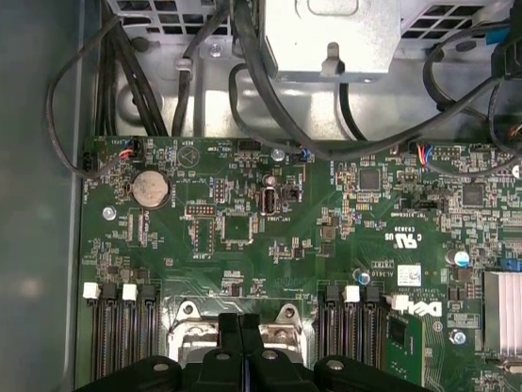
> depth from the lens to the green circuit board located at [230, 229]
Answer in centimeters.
Roughly 21.0 cm
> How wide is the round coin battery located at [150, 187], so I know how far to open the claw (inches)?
Roughly 0.8 in
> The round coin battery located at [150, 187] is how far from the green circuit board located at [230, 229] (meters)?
Roughly 0.050 m
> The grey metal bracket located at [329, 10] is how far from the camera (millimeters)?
Roughly 132 mm
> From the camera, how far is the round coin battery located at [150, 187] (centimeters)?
Roughly 20.6 cm
